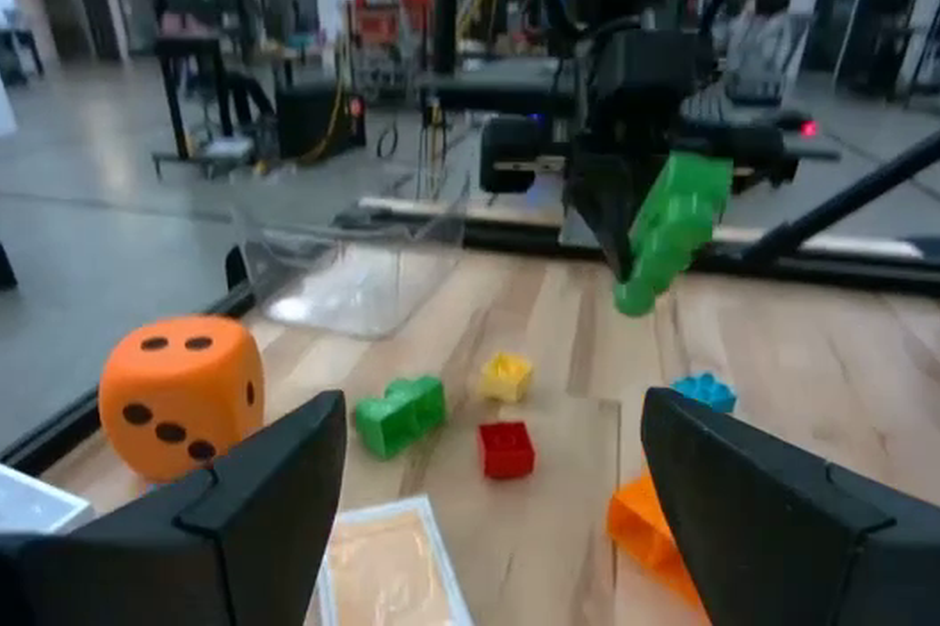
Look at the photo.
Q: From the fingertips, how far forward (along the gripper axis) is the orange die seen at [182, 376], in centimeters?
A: 20.5
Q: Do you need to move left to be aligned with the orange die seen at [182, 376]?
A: yes
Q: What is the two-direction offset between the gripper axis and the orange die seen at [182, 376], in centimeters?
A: left 16.5, down 9.5
